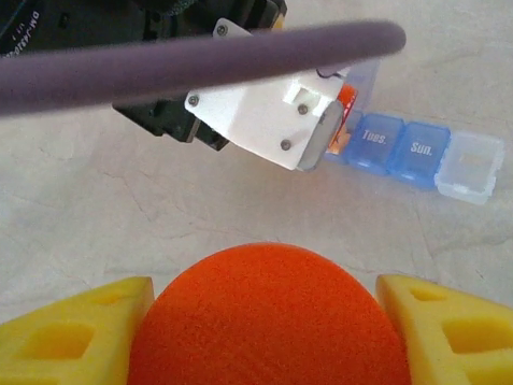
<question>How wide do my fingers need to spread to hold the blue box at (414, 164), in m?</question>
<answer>around 0.026 meters</answer>
